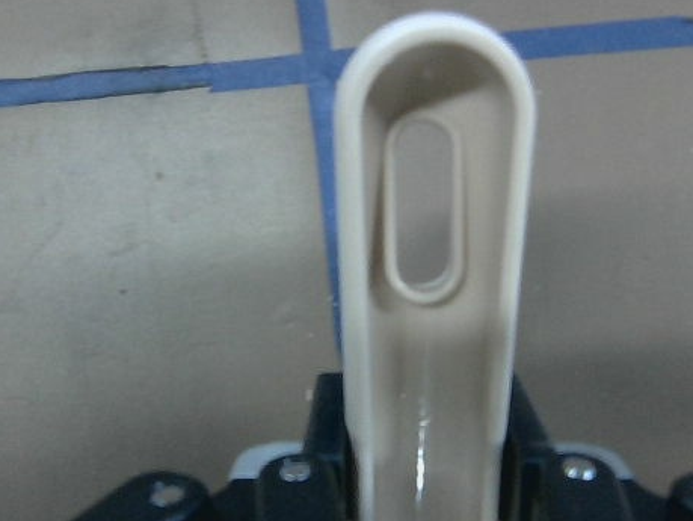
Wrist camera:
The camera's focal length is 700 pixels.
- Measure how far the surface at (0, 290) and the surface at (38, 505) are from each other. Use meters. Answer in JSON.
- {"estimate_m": 0.073}
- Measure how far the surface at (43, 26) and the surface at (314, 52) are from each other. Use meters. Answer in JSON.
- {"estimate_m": 0.095}
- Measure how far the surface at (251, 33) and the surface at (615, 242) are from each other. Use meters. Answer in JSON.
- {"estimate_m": 0.142}
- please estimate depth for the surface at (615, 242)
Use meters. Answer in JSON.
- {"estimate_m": 0.231}
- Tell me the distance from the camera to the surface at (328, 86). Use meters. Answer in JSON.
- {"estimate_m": 0.237}
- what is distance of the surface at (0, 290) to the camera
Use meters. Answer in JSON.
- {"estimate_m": 0.241}
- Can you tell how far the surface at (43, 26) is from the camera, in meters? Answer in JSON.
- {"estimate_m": 0.244}
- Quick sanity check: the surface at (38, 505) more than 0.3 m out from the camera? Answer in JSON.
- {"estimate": false}
